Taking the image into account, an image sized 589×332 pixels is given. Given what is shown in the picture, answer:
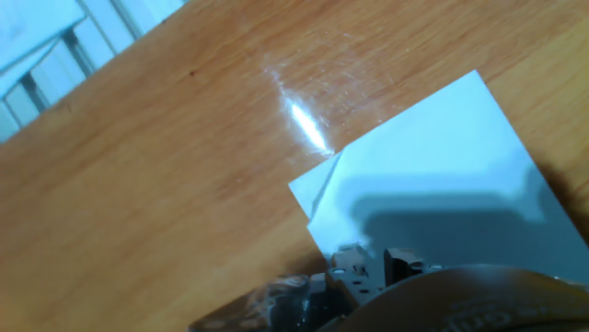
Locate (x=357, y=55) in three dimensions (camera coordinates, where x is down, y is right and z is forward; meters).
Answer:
(-0.077, 0.039, 0.286)

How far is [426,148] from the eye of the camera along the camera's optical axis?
0.28 metres

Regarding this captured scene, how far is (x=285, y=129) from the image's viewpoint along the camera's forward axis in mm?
291

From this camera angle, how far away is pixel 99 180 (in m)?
0.30

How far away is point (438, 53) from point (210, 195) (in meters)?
0.18

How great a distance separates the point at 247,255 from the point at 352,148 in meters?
0.11

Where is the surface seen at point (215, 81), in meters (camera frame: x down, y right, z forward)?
(-0.062, -0.060, 0.295)

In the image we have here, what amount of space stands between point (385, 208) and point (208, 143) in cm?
13.2

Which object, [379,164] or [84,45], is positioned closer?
[379,164]

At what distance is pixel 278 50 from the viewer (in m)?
0.29

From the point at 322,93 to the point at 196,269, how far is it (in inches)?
6.01

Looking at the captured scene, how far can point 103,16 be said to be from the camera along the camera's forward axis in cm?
30.3

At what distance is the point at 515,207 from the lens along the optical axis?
0.28 m

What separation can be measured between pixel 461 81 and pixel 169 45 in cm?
20.3

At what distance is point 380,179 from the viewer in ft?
0.93

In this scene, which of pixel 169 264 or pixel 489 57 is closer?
pixel 489 57

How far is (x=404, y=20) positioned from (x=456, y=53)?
0.04m

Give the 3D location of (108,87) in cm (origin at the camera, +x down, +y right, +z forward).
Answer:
(-5.9, -13.9, 30.2)

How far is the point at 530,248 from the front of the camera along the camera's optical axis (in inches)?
10.83

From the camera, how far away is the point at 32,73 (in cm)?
30.8
